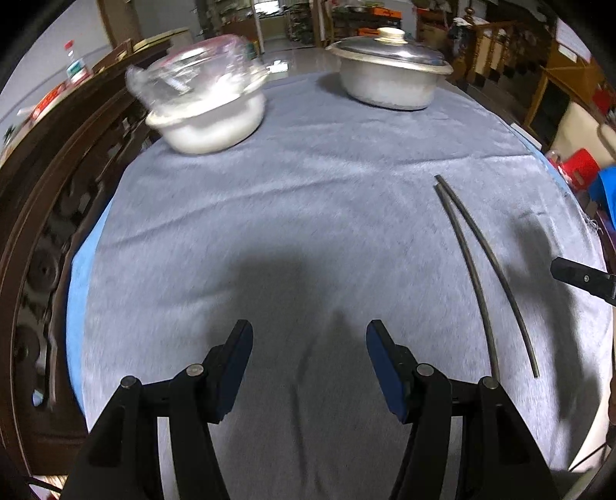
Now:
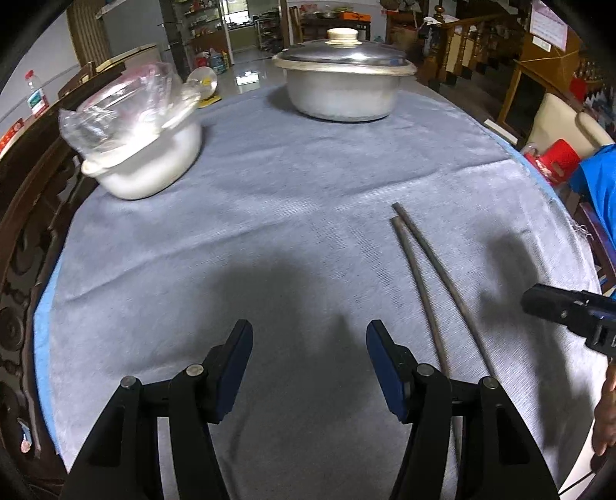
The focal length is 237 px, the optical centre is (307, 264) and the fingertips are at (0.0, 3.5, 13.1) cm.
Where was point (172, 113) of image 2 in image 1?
[249, 80]
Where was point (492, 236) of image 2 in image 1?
[514, 211]
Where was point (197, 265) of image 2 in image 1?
[271, 206]
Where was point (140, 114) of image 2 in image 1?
[220, 76]
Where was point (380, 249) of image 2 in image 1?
[428, 206]
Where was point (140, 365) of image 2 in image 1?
[196, 294]
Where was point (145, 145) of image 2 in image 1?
[225, 103]
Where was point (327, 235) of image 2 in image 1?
[386, 191]
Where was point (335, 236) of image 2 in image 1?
[392, 192]
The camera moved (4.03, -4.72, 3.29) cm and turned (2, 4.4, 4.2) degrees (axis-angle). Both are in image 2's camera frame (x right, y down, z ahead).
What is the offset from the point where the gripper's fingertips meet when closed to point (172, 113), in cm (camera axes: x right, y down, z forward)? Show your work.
Same point in image 1: (249, 80)
Lens distortion: too large to triangulate
Depth by eye ≈ 18.3 cm
Right of the camera ≈ -14.4 cm
Down from the camera ≈ -16.0 cm
Offset = (right, down, depth) - fingertips = (-14.4, -16.0, 18.3) - (0.0, 3.5, 13.1) = (-14.4, -19.5, 5.2) cm
Between the fingers? no
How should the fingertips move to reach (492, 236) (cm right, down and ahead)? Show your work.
Same point in image 1: (514, 211)
Lens distortion: too large to triangulate
Depth by eye ≈ 19.4 cm
Right of the camera ≈ 19.7 cm
Down from the camera ≈ -2.9 cm
Offset = (right, down, depth) - fingertips = (19.7, -2.9, 19.4) - (0.0, 3.5, 13.1) = (19.7, -6.4, 6.3) cm
Between the fingers? no
